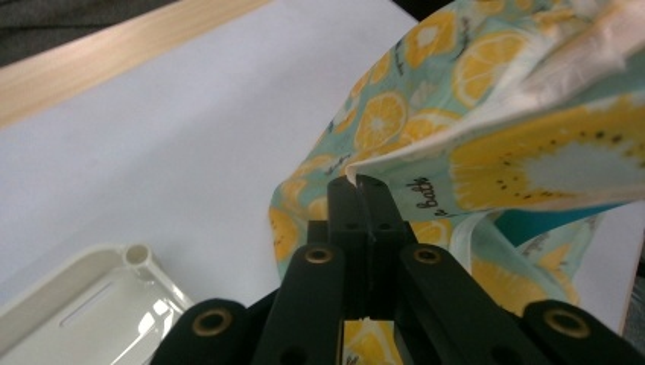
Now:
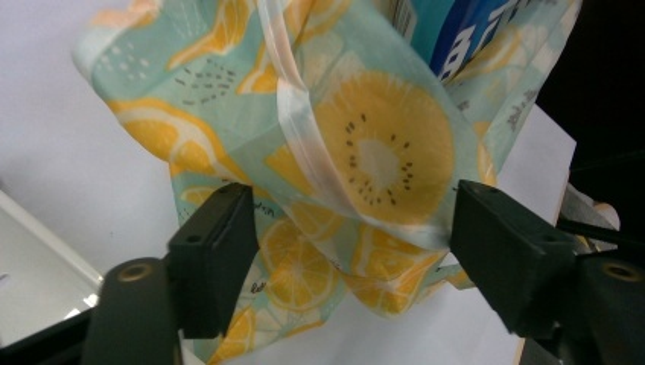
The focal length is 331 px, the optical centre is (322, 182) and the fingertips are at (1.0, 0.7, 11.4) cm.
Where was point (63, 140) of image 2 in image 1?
[198, 229]
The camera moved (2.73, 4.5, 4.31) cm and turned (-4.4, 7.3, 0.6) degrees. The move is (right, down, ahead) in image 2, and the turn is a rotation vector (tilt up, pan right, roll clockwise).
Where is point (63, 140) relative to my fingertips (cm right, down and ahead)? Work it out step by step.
In image 1: (198, 229)
Lens distortion: small
Corrected for the turn = (198, 229) rotated by (4.4, -7.3, -0.6) degrees = (149, 207)
Disparity in x = 149 - 63 = 86 px
Pixels from centre = 149 - 322 = -173 px
Depth = (focal length * move right - pixels from centre * move ahead) / disparity = (331 * 2.73 - (-173) * 4.31) / 86 = (903.63 - (-745.63)) / 86 = 1649.26 / 86 = 19.2 cm
Right of the camera: about -15.2 cm
Down from the camera: about -2.5 cm
Offset = (right, down, depth) - fingertips = (-15.2, -2.5, 19.2) - (1.0, 0.7, 11.4) = (-16.2, -3.2, 7.8) cm
Would the fingertips close on that exact spot? no
